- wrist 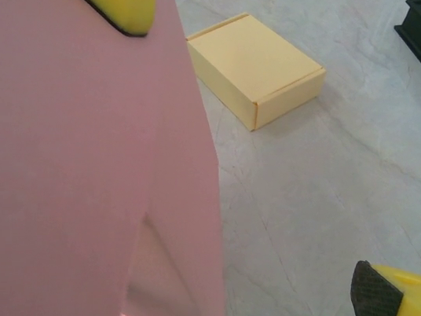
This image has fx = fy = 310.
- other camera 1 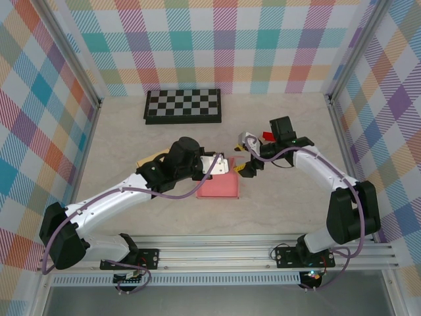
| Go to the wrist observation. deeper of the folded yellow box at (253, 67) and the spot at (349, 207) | the folded yellow box at (253, 67) |
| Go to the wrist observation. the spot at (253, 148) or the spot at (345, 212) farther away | the spot at (253, 148) |
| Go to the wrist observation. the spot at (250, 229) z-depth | 11.3in |
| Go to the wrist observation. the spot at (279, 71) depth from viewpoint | 14.0in |
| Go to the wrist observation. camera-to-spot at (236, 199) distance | 12.1in |
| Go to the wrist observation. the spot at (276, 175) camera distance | 12.6in |
